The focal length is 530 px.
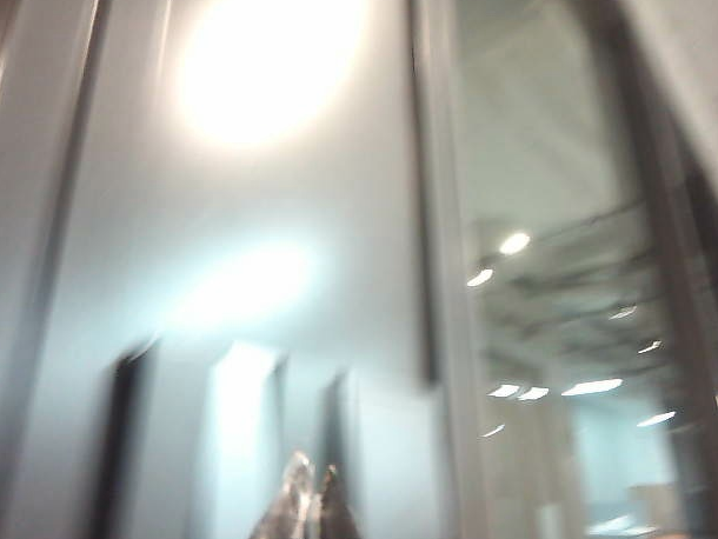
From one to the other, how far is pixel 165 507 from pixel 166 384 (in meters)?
0.042

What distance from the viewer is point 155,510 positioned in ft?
0.600

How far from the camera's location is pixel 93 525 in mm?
169

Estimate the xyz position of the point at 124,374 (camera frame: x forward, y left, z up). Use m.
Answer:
(0.192, 0.084, -0.038)

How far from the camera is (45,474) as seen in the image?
0.163 m

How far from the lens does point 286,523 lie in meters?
0.080

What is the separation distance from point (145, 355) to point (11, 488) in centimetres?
5.8

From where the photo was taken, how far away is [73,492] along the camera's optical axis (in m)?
0.167

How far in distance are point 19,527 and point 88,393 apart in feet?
0.141

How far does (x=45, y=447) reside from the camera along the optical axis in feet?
0.540

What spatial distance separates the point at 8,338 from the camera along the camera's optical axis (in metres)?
0.166

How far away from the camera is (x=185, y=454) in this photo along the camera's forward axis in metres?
0.196

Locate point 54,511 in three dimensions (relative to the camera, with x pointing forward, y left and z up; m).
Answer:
(0.161, 0.092, -0.073)

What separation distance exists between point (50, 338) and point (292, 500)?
12.9 centimetres

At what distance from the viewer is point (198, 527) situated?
19.2cm

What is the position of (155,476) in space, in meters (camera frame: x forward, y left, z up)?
(0.186, 0.070, -0.072)

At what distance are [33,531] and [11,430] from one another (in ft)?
0.098
